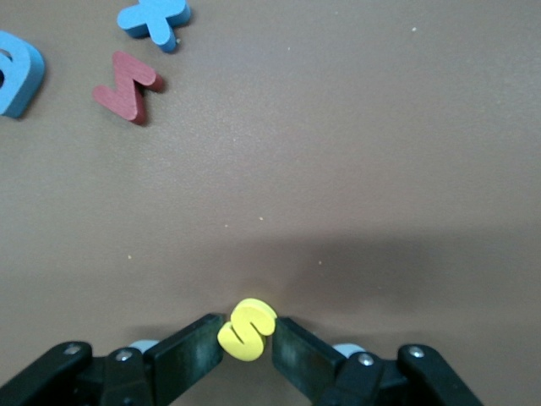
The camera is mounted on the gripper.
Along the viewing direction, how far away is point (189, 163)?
14.6 centimeters.
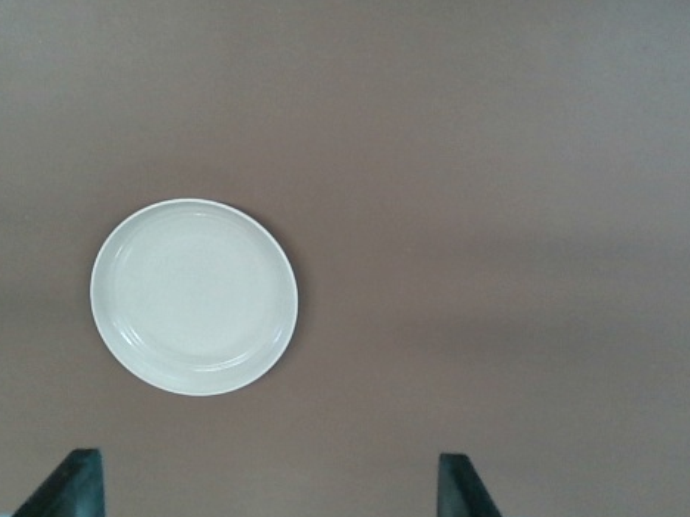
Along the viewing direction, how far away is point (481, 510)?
11.9 centimeters.
